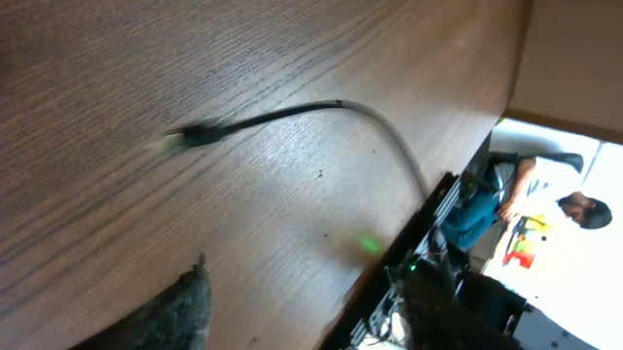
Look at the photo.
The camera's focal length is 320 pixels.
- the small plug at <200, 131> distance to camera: 18.0 cm
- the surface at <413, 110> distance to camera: 37.1 cm
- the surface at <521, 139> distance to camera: 220.6 cm
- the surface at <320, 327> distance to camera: 37.9 cm
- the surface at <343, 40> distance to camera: 24.3 cm
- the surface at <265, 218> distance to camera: 24.4 cm
